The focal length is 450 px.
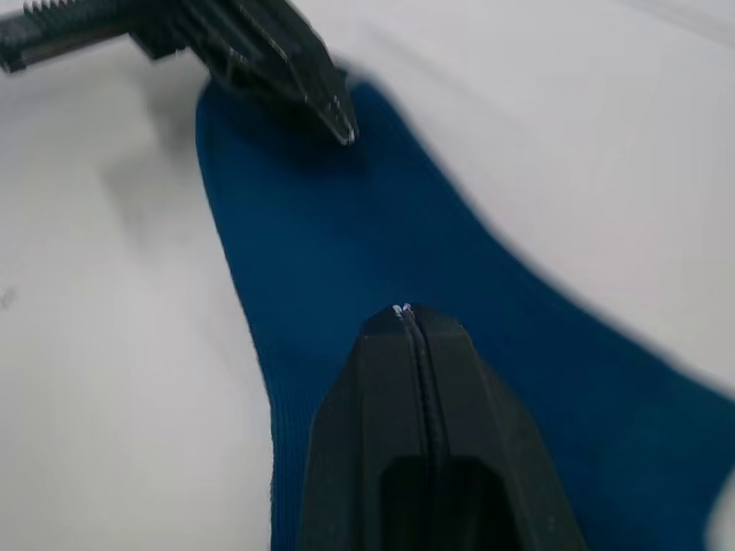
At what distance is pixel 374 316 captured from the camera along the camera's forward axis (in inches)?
3.41

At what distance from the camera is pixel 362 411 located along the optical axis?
0.061 m

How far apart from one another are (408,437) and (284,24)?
132mm

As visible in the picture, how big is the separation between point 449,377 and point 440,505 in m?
0.017

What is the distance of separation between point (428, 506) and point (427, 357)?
0.068ft

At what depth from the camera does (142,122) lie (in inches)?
7.29

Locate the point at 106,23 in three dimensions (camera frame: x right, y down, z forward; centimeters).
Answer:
(-8.6, -8.2, 14.5)

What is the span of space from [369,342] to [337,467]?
2.0 centimetres

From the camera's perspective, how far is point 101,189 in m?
0.174

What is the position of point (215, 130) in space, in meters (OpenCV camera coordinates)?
(-0.058, -0.055, 0.172)

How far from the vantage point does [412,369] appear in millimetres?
68

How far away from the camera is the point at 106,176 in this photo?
0.579 feet

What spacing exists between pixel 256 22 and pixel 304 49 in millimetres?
17

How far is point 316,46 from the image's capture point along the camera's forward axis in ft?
0.467

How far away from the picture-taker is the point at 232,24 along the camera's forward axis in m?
0.141

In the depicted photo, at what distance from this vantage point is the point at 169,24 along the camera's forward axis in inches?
6.02

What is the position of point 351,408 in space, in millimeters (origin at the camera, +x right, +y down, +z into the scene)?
(-2, 19, 63)
